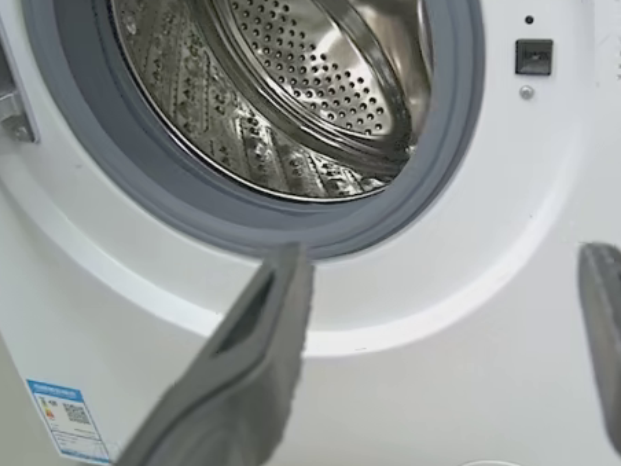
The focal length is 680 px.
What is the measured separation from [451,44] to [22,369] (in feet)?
1.837

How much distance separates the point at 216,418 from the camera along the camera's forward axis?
85 mm

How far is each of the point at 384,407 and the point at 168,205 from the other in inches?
9.59

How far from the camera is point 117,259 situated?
24.77 inches

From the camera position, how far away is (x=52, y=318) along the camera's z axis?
68.0cm

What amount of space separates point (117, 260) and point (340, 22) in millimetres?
396

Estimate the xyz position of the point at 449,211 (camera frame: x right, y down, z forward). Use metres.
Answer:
(0.097, -0.016, 0.474)

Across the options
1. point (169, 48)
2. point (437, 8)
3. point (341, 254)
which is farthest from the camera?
point (169, 48)

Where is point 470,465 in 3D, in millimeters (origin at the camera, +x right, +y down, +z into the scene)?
(135, 199, 569)

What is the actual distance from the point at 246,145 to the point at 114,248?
0.848ft

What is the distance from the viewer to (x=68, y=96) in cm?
55.7

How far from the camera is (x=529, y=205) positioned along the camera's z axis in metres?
0.442

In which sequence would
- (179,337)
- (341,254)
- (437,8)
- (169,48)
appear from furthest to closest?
(169,48) → (179,337) → (341,254) → (437,8)

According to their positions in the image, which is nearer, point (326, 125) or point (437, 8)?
point (437, 8)

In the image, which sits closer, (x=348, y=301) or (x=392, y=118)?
(x=348, y=301)

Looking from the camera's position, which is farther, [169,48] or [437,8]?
[169,48]

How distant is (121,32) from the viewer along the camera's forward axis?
1.971 ft

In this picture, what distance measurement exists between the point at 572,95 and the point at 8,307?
0.554m

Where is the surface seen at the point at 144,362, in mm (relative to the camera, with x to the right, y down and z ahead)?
(-150, 119, 661)

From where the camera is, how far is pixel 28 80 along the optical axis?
1.864 feet

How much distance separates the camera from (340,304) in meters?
0.552

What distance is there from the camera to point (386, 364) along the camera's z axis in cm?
54.5

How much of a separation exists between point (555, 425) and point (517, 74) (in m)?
0.278
